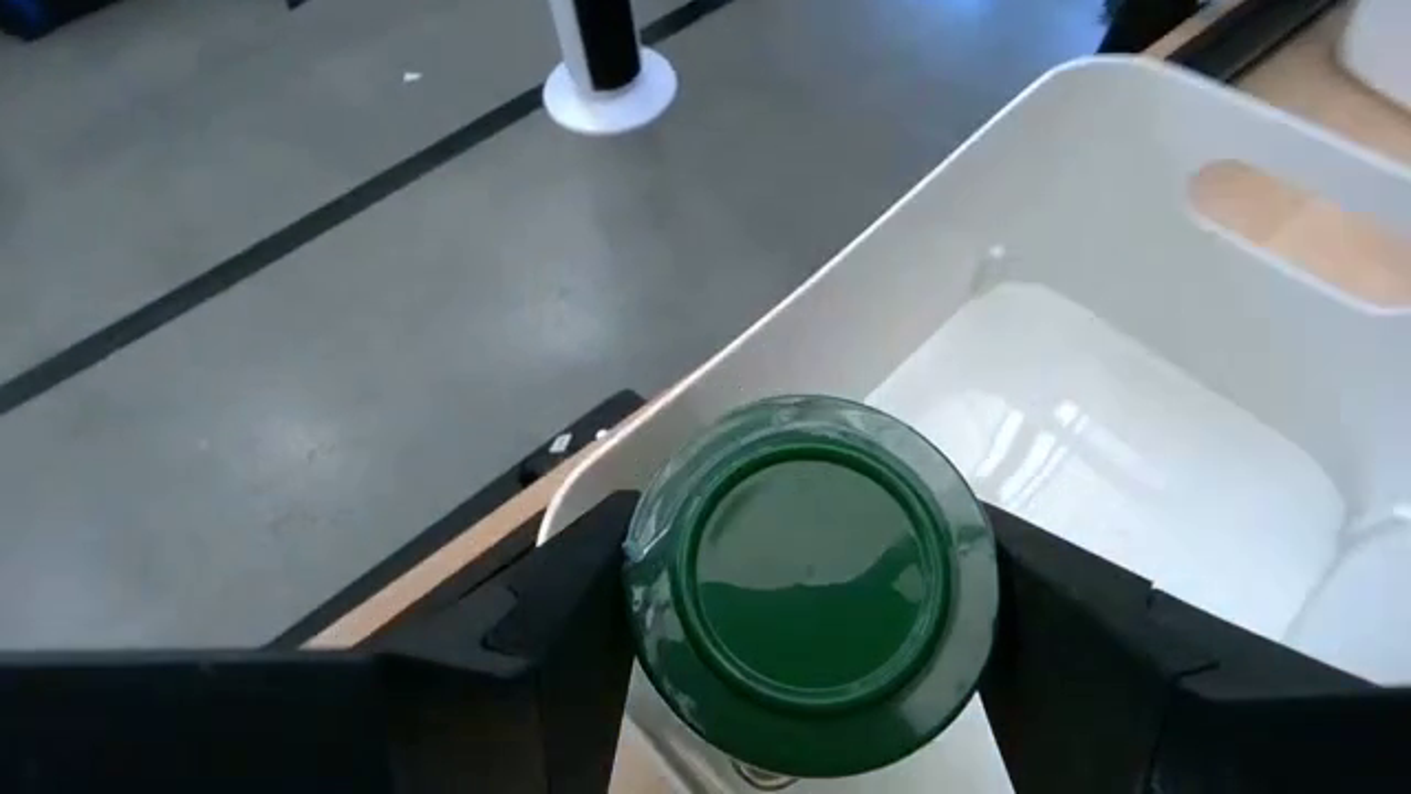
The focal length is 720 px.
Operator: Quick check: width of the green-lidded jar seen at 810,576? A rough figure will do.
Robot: Approx. 43 mm
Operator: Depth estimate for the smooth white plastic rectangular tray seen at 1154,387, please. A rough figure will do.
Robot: Approx. 215 mm
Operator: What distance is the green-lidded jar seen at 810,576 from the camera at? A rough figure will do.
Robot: Approx. 81 mm
